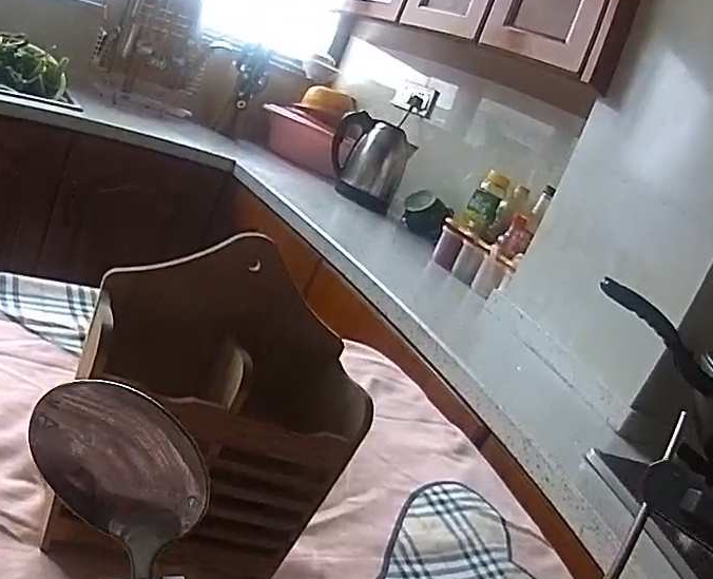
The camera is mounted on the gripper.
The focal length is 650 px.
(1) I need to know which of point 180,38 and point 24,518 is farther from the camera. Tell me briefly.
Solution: Point 180,38 is further.
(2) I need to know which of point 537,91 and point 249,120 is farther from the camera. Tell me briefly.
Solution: Point 249,120 is further.
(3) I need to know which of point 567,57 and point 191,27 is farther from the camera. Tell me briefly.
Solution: Point 191,27 is further.
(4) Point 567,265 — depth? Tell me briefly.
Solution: Its depth is about 1.09 metres.
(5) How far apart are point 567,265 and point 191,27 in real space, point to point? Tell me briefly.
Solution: About 1.13 metres.
